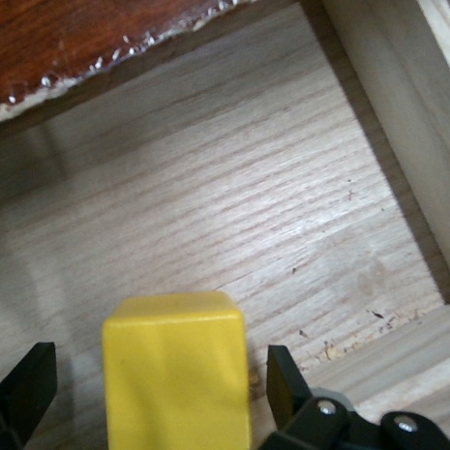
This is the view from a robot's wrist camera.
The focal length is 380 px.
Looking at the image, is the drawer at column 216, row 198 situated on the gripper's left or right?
Right
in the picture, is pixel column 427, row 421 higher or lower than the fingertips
Lower
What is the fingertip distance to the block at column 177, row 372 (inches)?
Around 1.6 inches
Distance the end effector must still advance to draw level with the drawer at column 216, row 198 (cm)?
Around 2.1 centimetres
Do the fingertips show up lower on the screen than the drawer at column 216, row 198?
Yes
